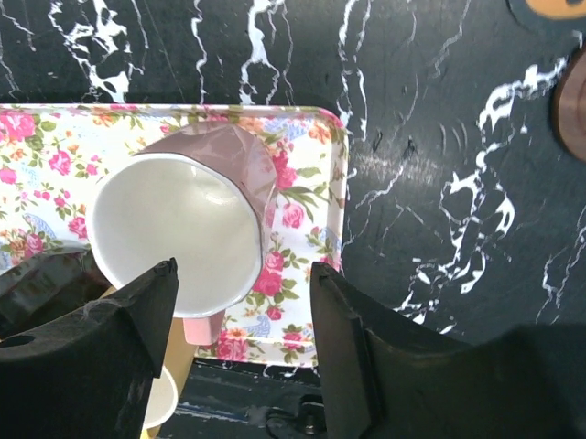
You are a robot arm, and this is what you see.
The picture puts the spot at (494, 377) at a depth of 4.2 cm.
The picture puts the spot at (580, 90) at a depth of 23.7 cm.
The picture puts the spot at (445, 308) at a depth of 31.7 cm.
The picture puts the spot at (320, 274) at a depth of 13.0 cm.
